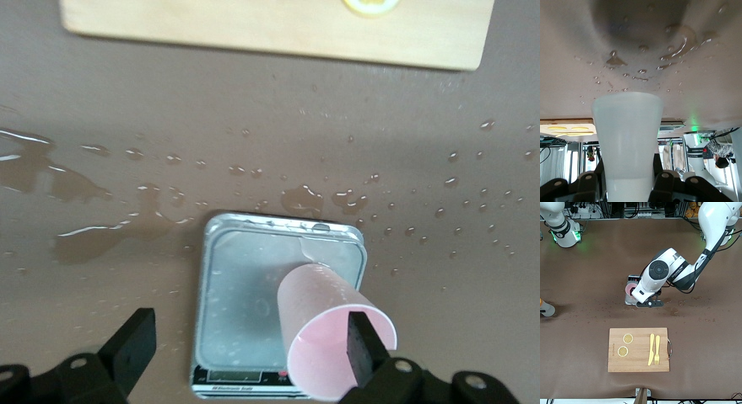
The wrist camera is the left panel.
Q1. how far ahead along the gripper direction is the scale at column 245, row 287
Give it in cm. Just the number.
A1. 11.9

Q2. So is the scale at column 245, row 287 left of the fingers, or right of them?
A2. left

